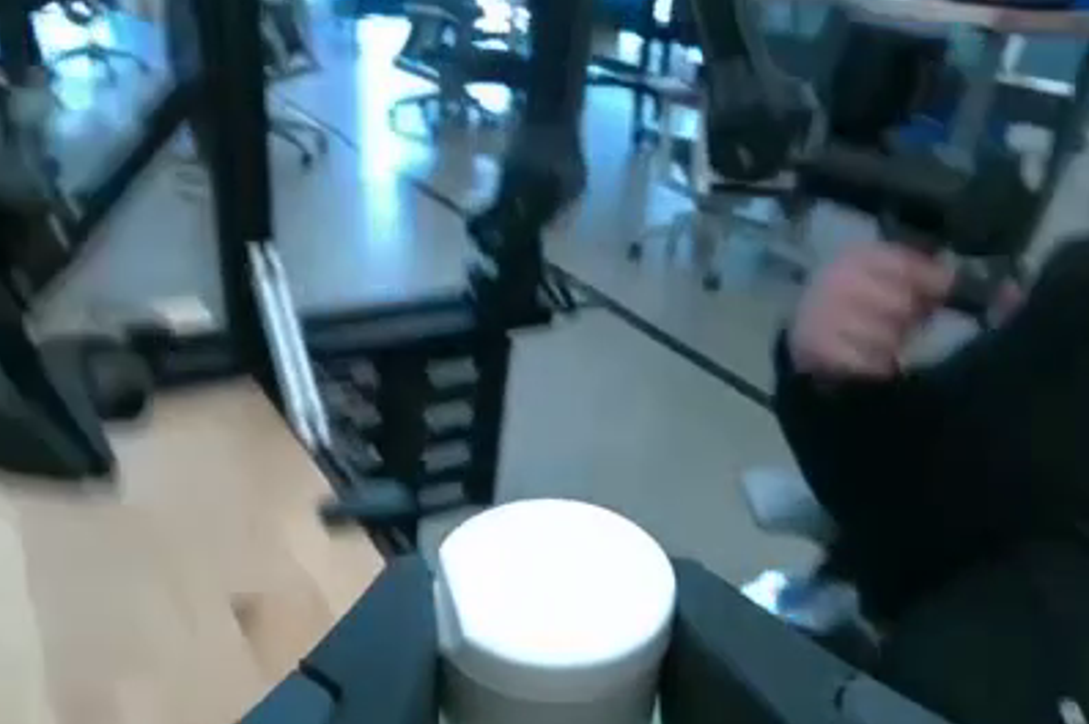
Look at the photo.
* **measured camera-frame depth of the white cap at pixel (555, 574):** 0.095 metres
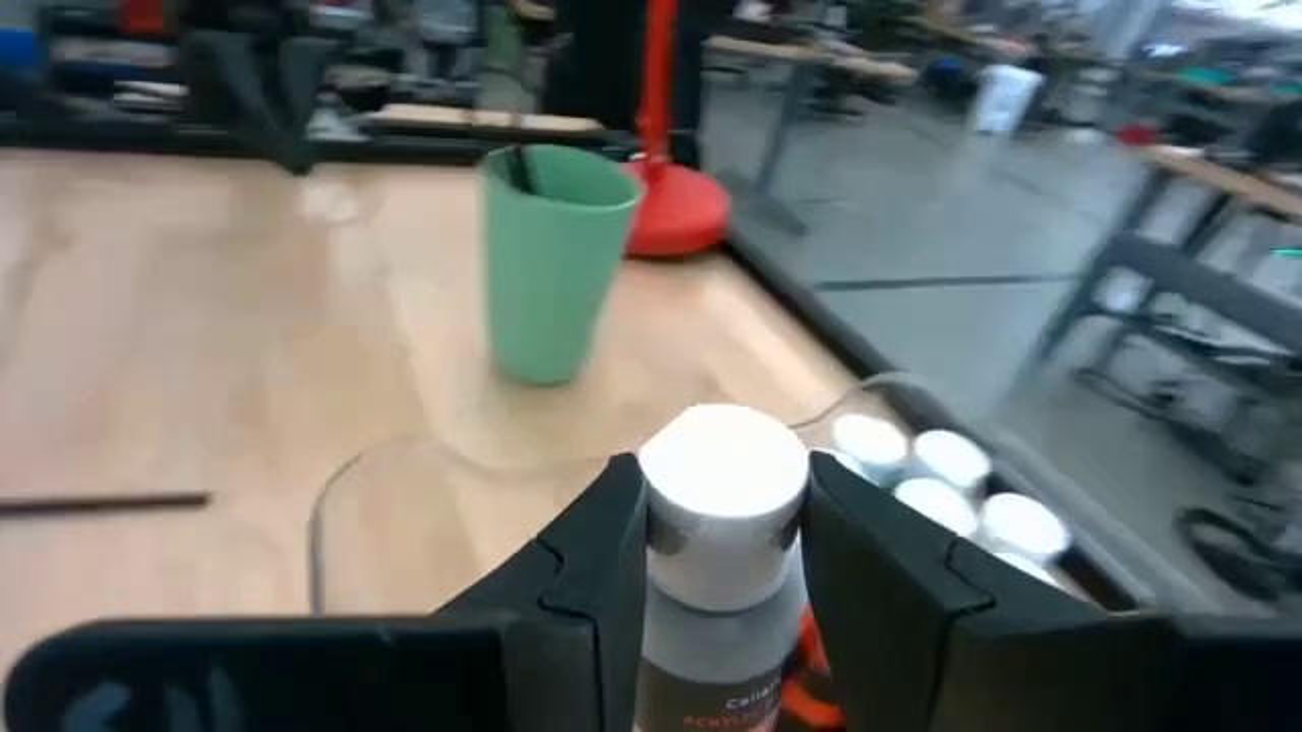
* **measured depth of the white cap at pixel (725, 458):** 0.100 metres
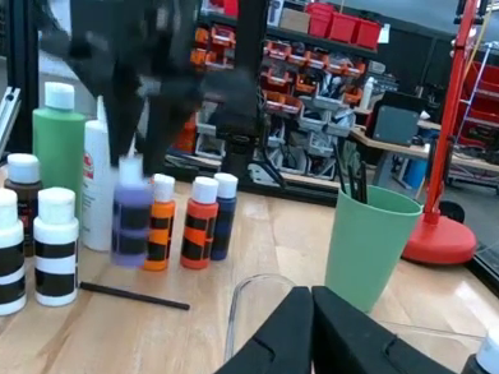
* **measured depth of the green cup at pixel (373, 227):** 0.397 metres
